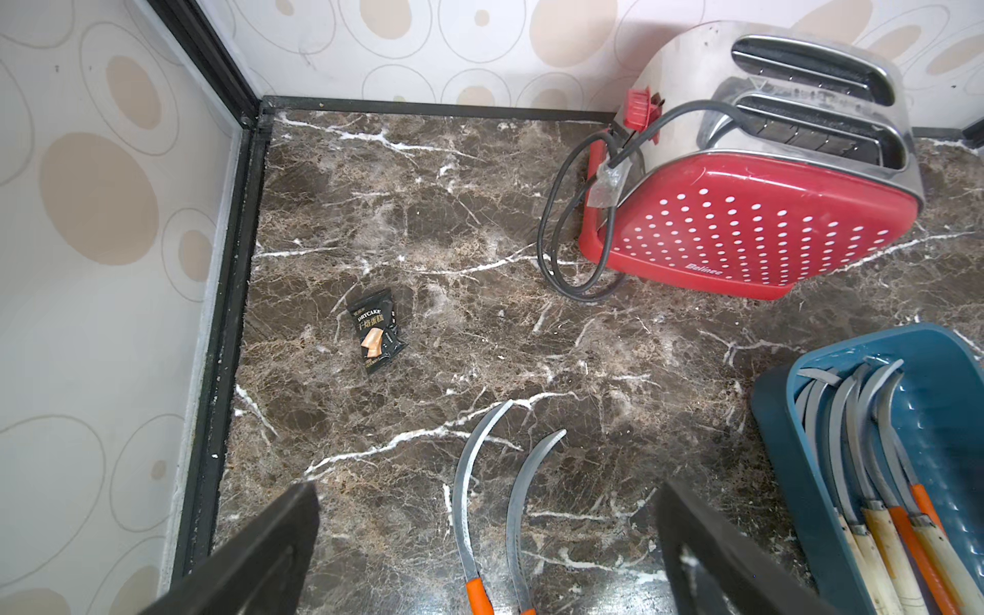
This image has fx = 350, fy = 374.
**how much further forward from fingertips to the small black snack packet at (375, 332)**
Around 0.264 metres

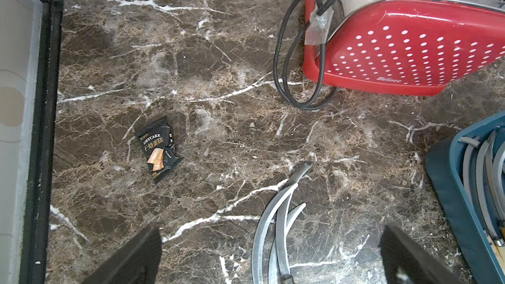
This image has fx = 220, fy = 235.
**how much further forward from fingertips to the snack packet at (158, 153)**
Around 0.204 metres

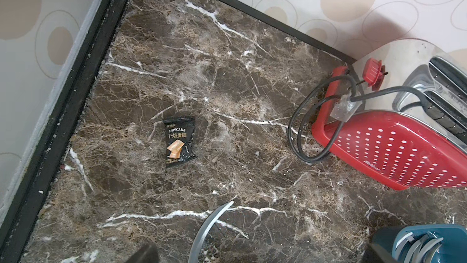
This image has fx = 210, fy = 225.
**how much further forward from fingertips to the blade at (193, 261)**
Around 0.158 metres

